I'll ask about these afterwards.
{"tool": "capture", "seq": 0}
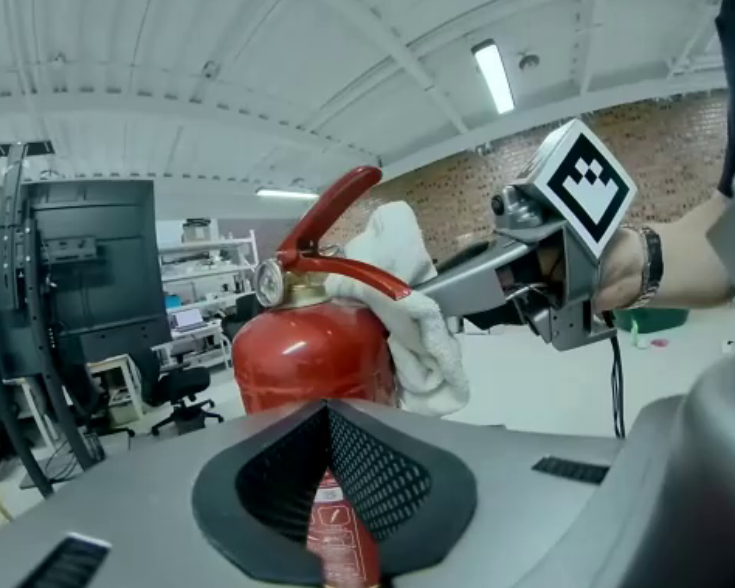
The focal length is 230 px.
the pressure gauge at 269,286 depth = 6.1 inches
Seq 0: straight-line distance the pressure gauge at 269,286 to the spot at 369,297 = 2.9 inches
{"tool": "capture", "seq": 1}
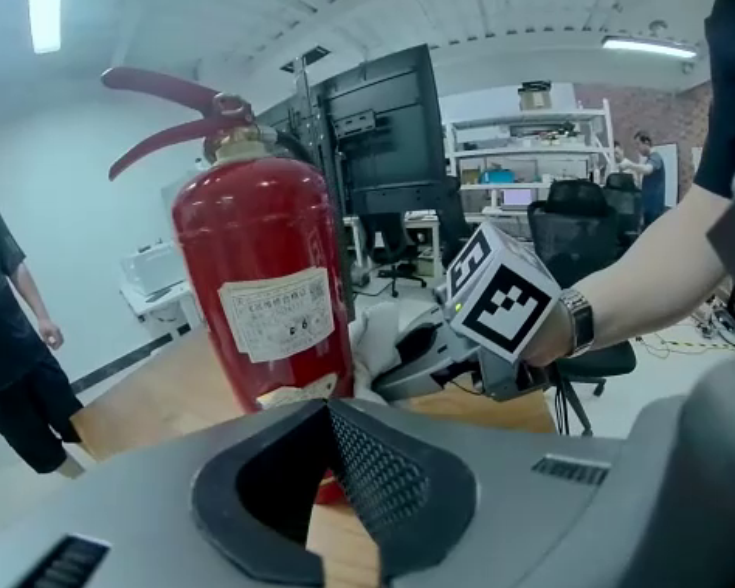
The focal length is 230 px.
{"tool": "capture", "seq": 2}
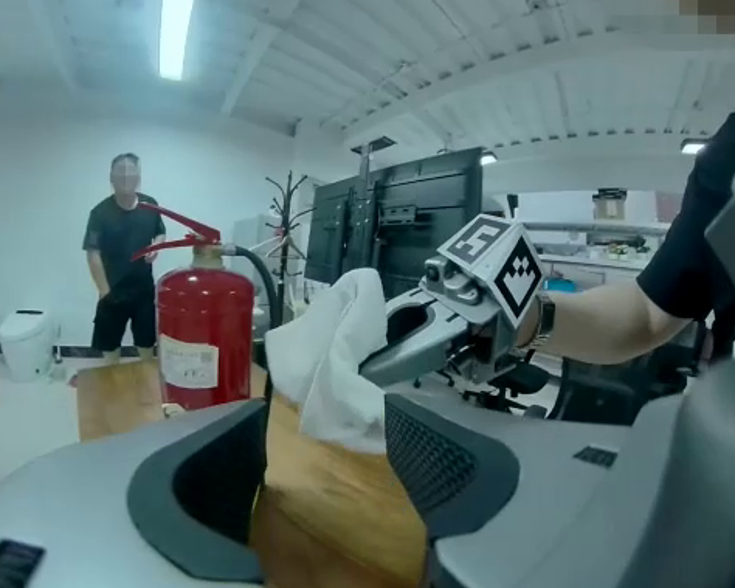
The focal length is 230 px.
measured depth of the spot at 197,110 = 64.6 inches
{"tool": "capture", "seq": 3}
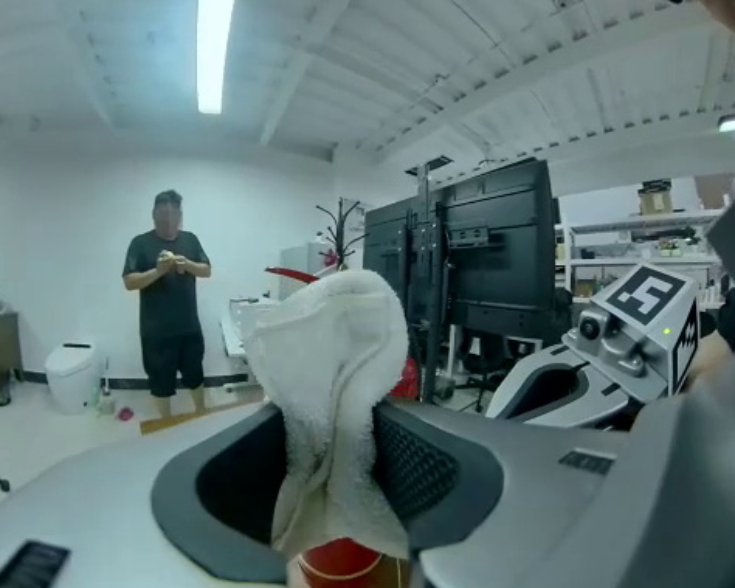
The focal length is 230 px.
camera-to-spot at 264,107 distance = 69.8 inches
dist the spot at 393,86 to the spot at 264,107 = 50.2 inches
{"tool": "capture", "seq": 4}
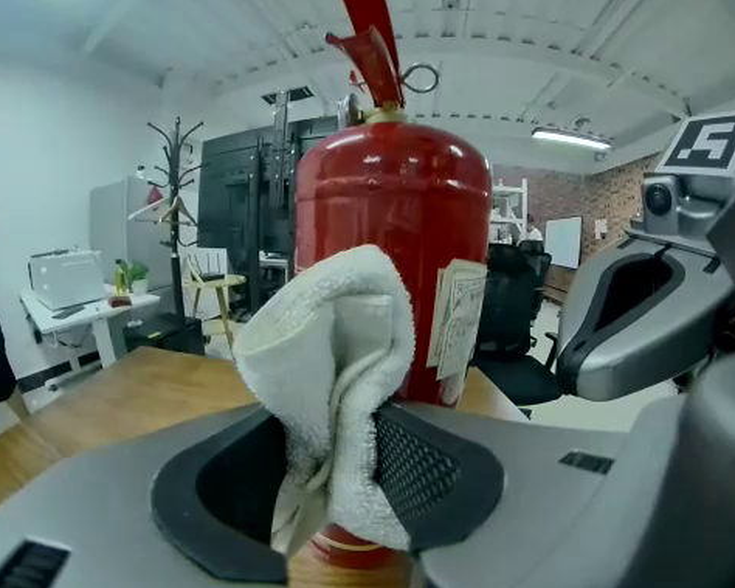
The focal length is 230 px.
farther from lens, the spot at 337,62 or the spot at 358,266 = The spot at 337,62
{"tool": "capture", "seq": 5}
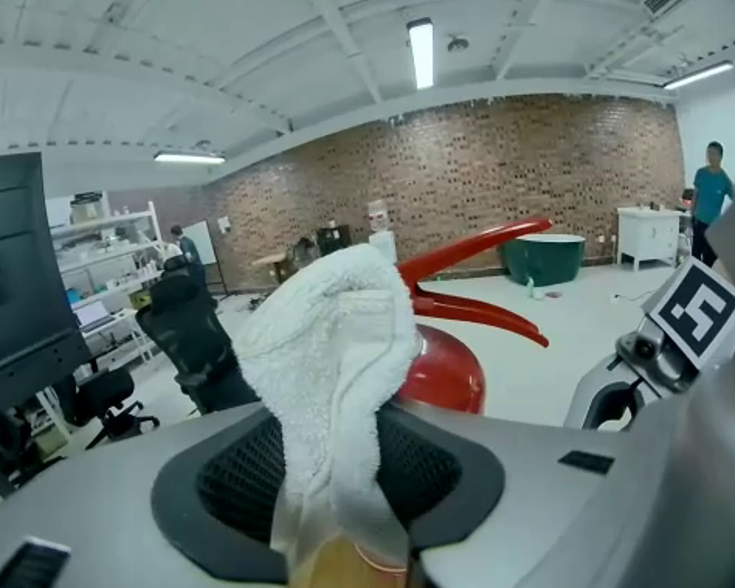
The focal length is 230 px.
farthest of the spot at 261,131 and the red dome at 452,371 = The spot at 261,131
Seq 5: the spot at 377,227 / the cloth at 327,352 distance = 130.0 inches
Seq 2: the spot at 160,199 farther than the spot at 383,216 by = 21.1 inches
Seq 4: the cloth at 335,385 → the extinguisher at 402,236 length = 2.7 inches
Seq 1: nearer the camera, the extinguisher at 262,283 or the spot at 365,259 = The extinguisher at 262,283
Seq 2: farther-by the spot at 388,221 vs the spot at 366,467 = 23.7 inches
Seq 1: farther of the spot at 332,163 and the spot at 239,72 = The spot at 239,72
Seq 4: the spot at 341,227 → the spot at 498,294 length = 59.2 inches
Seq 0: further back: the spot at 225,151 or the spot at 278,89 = The spot at 225,151
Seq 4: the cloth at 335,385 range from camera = 3.5 inches
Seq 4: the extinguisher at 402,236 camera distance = 4.1 inches
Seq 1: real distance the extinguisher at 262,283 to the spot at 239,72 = 129.5 inches
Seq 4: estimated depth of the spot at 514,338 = 53.9 inches
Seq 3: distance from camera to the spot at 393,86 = 64.5 inches
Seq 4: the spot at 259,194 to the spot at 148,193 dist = 41.6 inches
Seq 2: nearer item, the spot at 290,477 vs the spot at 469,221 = The spot at 290,477
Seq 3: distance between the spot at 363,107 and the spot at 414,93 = 21.2 inches
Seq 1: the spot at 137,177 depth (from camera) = 51.2 inches
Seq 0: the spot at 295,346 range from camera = 5.1 inches
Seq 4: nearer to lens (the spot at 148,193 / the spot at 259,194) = The spot at 259,194
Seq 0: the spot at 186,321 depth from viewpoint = 89.5 inches
